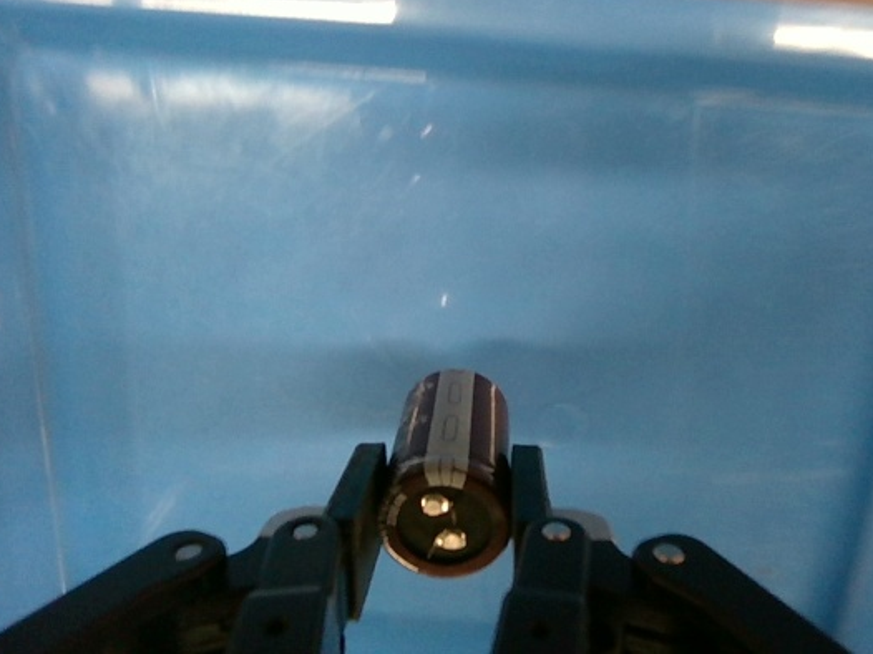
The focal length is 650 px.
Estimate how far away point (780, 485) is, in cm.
21.9
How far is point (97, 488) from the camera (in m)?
0.217
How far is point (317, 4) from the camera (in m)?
0.160
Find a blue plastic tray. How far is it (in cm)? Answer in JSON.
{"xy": [261, 193], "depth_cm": 19.1}
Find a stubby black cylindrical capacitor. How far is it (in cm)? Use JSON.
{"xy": [445, 517], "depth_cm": 13.6}
